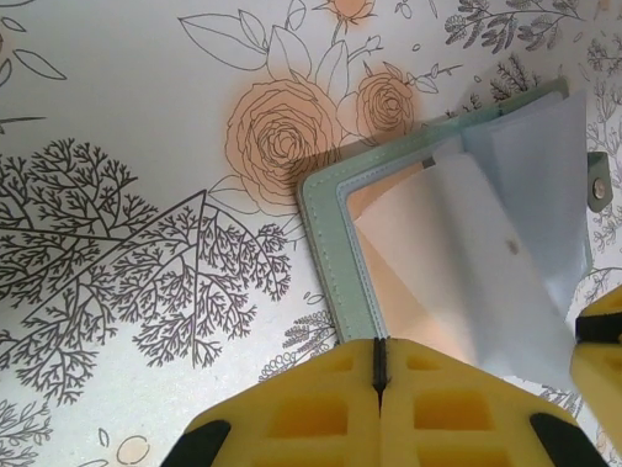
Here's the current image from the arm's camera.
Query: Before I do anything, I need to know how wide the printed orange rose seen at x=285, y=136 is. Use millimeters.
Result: 31
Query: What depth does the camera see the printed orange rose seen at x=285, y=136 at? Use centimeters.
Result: 14.6
